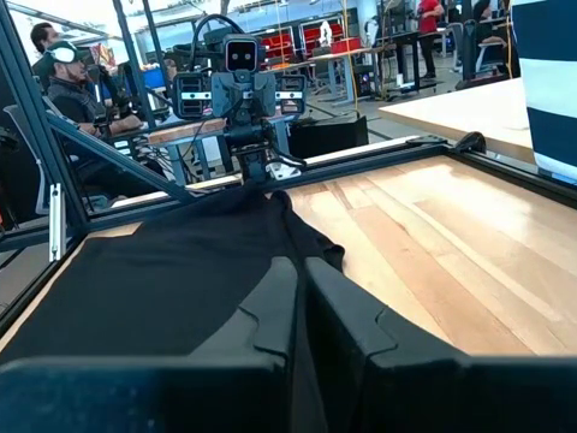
(1) From this vantage point, how far off is point column 61, row 322?
A) 43.8cm B) 29.9cm C) 64.2cm
Solution: A)
(2) How much extra distance from the camera does point column 433, row 23 have compared with point column 553, row 181?
A) 408.1cm B) 632.9cm
Solution: A)
(3) By what amount is point column 295, row 37 deeper than point column 134, row 251?
A) 405.8cm B) 247.2cm
Solution: A)
